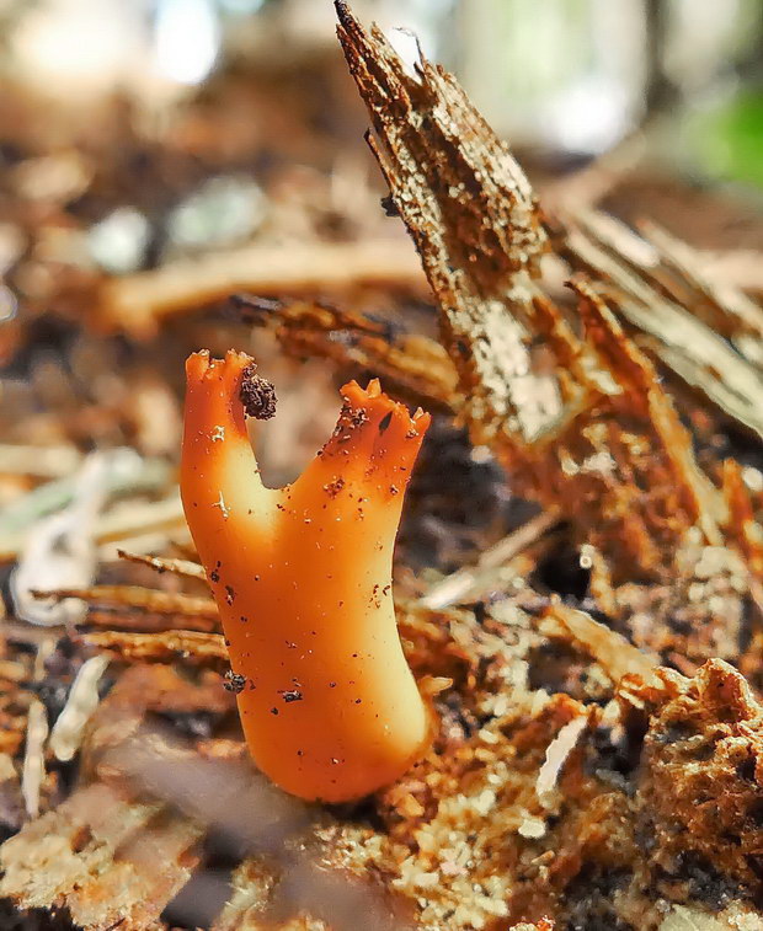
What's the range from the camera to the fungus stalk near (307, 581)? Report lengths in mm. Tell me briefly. Relative to the camera, the fungus stalk near (307, 581) sits at a depth of 74 mm.
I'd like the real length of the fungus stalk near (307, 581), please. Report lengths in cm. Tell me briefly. The estimated length of the fungus stalk near (307, 581) is 2.4 cm.
